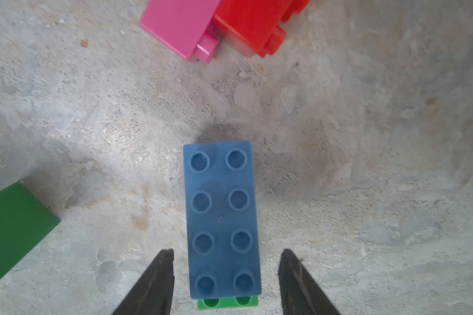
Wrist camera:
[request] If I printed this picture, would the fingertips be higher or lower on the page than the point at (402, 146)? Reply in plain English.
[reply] The fingertips are lower in the picture.
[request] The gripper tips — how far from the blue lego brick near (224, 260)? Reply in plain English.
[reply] The Euclidean distance from the gripper fingertips to the blue lego brick near (224, 260) is 0.008 meters.
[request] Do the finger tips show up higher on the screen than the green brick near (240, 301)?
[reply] Yes.
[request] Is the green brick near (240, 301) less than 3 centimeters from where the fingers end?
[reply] Yes.
